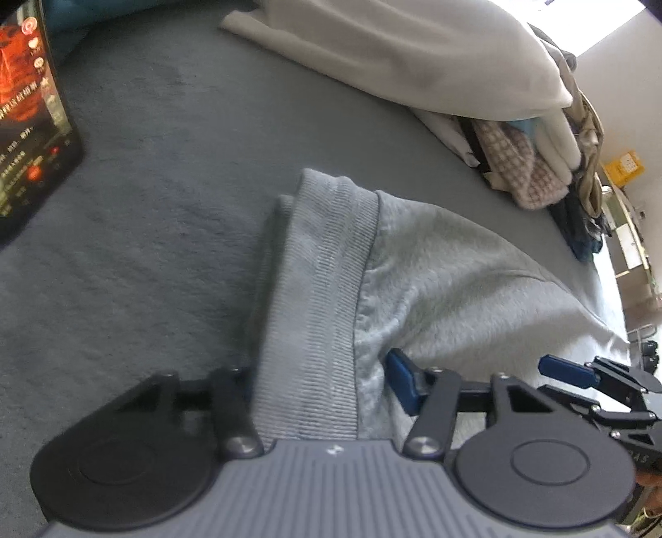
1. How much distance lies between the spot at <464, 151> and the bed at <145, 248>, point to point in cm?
That's roughly 34.4cm.
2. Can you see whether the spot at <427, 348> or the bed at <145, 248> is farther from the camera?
The spot at <427, 348> is deeper.
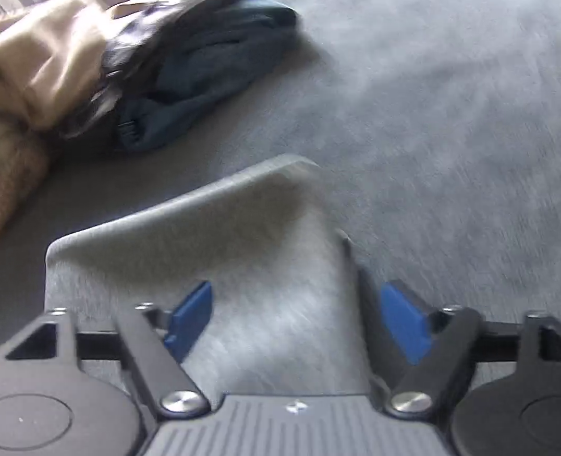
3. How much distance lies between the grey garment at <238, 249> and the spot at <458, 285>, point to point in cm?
That's roughly 12.2cm.
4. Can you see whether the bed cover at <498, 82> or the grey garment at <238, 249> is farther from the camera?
The bed cover is deeper.
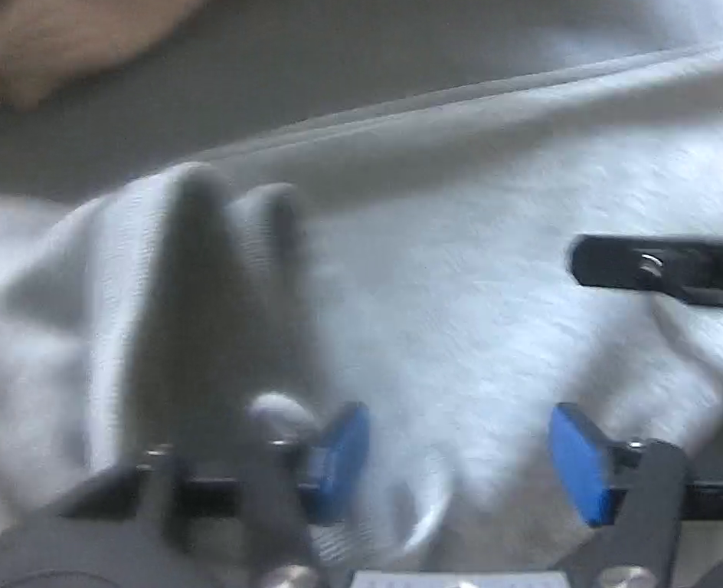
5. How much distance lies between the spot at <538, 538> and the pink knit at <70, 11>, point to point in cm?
That's roughly 36.6cm.
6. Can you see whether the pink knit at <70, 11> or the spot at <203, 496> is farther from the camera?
The pink knit at <70, 11> is deeper.
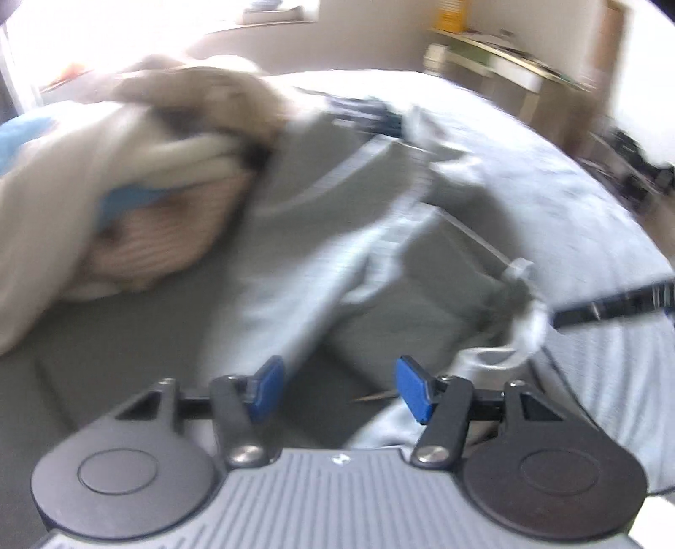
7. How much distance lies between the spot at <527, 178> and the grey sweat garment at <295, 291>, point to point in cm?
That's roughly 51.8cm.
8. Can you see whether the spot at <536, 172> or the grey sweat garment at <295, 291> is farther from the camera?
The spot at <536, 172> is deeper.
